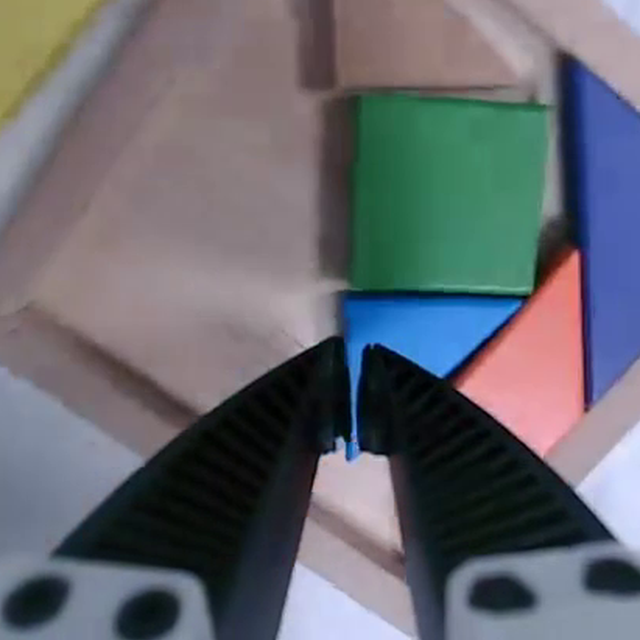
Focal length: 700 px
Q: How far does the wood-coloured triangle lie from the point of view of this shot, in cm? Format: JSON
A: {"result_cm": 12.8}
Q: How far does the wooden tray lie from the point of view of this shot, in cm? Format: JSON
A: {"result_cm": 13.9}
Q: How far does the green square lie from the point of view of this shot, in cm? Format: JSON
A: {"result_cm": 12.8}
